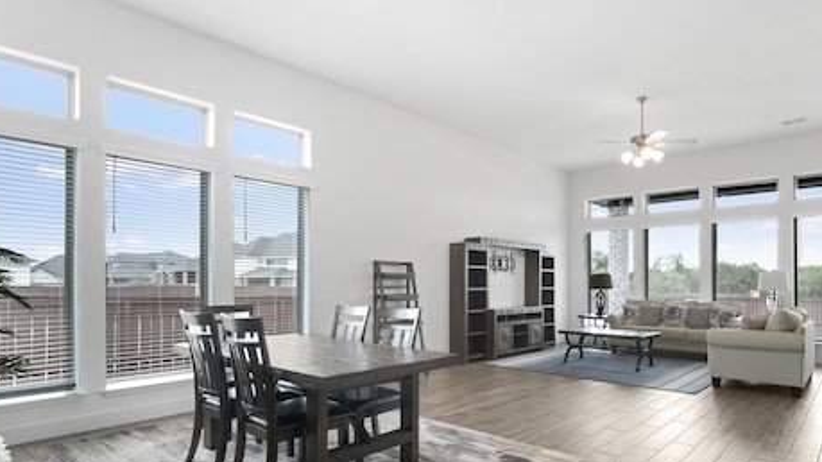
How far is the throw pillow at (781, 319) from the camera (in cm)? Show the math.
Opposite edges: (767, 319), (803, 321)
Real size ≈ 36.7 cm
Size in pixels = √((803 − 767)² + (321 − 319)²) = 36 px
Focal length ≈ 490 px
Depth = focal length × real size ÷ size in pixels = 490 × 36.7 ÷ 36 = 499.5 cm
